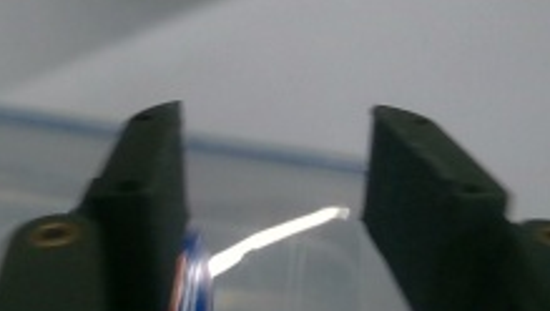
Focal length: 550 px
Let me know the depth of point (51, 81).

Somewhere near 26.6 centimeters.

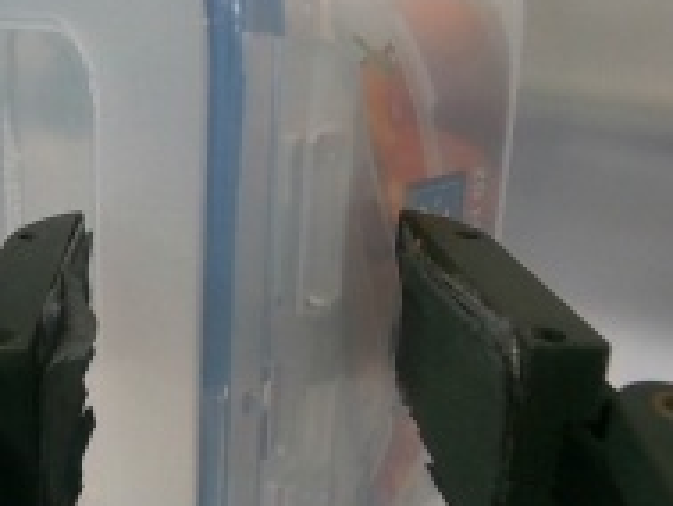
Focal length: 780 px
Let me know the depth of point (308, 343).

Somewhere near 9.6 centimeters.

